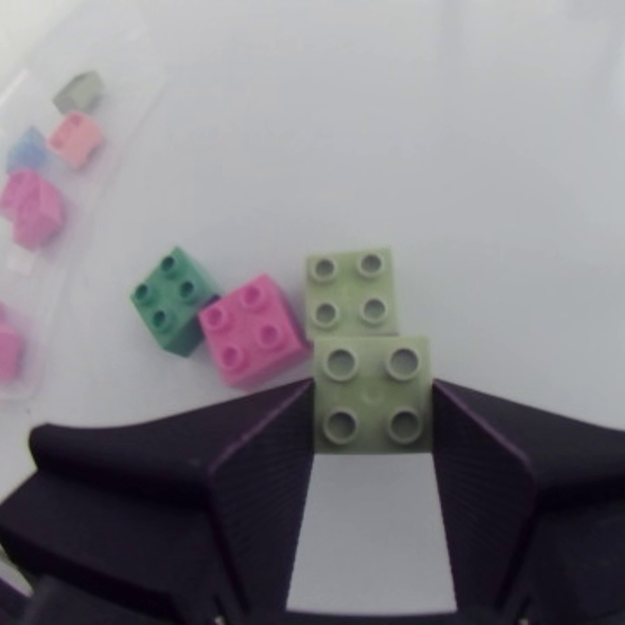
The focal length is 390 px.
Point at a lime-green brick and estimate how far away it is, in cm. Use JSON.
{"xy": [374, 386], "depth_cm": 10.1}
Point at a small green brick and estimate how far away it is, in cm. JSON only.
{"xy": [176, 297], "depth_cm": 13.9}
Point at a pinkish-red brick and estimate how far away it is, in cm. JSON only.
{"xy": [256, 327], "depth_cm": 13.1}
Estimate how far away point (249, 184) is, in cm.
17.7
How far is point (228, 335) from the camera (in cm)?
13.2
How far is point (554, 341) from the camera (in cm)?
13.8
